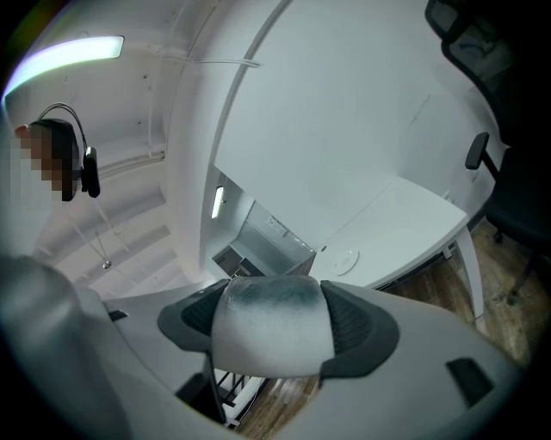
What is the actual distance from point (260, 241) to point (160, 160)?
376.9cm

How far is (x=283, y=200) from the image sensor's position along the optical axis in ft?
3.608

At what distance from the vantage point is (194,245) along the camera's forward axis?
2616 mm

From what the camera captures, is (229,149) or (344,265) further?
(229,149)

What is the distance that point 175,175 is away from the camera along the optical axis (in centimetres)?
178.2

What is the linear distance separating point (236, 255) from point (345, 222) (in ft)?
15.848

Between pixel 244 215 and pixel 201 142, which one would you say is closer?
pixel 201 142

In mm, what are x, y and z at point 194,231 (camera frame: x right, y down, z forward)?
(-1554, 256, 2263)

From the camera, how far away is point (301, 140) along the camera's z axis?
81.0 cm

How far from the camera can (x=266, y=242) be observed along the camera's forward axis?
14.769ft

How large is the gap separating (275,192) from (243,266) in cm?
145.8

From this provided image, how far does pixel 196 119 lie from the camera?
3.612 feet

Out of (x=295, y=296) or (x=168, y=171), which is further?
(x=168, y=171)

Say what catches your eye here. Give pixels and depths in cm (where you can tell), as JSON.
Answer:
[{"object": "table", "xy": [405, 216]}, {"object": "plate", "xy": [346, 260], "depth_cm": 57.3}]

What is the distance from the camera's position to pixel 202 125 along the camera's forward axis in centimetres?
109.8

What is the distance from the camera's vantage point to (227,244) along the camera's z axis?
188.83 inches

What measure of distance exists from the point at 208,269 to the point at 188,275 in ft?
7.270

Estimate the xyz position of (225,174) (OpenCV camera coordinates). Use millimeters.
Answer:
(-523, -477, 1304)
